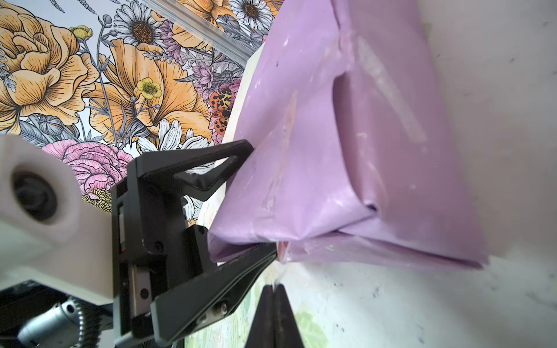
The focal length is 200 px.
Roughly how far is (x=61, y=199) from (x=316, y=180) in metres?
0.105

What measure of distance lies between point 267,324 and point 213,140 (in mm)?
718

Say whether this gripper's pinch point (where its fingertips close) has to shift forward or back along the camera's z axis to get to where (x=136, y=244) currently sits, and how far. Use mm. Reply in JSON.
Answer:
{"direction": "forward", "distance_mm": 21}

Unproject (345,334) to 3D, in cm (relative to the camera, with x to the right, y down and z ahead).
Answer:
(4.7, 9.2, 12.7)

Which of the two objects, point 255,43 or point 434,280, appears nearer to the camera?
point 434,280

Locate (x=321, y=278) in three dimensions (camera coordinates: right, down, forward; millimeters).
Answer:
(38, 70, 155)

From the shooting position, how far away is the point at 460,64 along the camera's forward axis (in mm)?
109

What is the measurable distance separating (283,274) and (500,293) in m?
0.152

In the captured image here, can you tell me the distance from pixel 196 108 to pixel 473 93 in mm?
715

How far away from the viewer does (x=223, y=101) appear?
70.9cm

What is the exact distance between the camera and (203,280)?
10.3 cm

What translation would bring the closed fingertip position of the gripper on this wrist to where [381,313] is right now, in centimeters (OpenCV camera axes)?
(6.4, 1.9, 1.8)

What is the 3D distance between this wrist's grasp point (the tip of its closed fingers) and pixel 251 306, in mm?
168

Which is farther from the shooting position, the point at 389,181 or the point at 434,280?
the point at 434,280

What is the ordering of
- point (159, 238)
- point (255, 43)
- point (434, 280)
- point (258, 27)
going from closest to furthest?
point (434, 280) < point (159, 238) < point (258, 27) < point (255, 43)

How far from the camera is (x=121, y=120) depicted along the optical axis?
0.601 metres

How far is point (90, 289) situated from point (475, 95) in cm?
21.8

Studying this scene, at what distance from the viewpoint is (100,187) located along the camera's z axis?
615 millimetres

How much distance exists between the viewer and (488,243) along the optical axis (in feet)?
0.274

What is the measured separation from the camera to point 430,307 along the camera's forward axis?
94mm

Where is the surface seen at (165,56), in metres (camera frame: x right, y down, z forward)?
(-0.338, -0.377, 0.613)

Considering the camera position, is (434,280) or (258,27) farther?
(258,27)

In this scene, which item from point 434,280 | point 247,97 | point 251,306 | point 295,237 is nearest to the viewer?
point 295,237

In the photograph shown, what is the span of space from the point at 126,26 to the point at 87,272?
0.735 m

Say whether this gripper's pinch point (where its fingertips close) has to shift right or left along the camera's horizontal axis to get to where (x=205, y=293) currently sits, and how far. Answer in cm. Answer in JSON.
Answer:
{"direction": "left", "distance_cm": 3.4}

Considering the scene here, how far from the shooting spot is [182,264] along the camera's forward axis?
0.142 m

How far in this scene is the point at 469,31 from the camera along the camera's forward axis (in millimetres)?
110
